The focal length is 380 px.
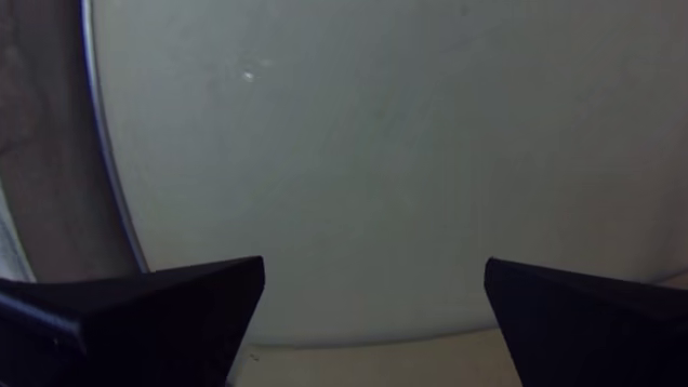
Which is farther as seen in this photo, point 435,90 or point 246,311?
point 435,90

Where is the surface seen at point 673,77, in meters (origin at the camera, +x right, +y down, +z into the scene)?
(0.576, -0.198, 0.441)

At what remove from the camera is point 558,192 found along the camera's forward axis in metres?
0.528

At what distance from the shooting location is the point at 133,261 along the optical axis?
616 millimetres

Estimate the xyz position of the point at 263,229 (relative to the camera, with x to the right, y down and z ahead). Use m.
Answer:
(-0.126, 0.057, 0.576)

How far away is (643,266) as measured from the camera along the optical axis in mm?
555

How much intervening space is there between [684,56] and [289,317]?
86.4 centimetres

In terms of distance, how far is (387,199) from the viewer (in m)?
0.550

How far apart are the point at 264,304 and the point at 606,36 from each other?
0.724m

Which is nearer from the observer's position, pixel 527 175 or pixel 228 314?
pixel 228 314

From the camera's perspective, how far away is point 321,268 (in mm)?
593

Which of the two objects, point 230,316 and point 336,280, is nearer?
point 230,316

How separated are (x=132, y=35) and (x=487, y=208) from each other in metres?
0.620

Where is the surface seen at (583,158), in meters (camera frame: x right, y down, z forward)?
(0.380, -0.052, 0.507)

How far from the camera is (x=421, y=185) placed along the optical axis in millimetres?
540

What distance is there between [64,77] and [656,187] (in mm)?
1031

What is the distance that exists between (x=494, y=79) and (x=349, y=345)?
0.511 meters

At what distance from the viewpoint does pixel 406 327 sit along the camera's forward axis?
0.623 meters

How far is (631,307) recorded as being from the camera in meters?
0.046

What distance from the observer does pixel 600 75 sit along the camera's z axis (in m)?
0.462

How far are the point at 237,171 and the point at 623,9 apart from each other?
672 millimetres
